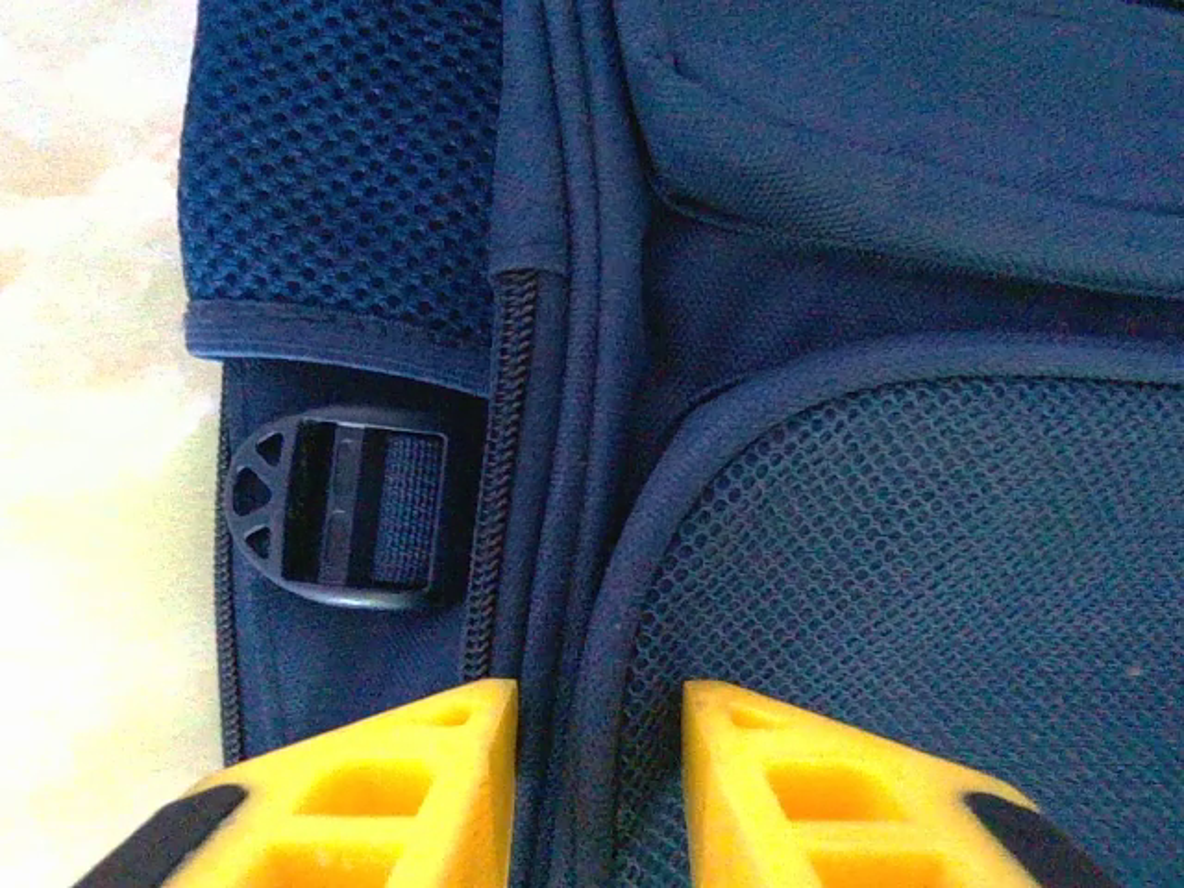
width of the black strap buckle at (335, 491) ... 34 mm.
depth at the black strap buckle at (335, 491) ... 106 mm.
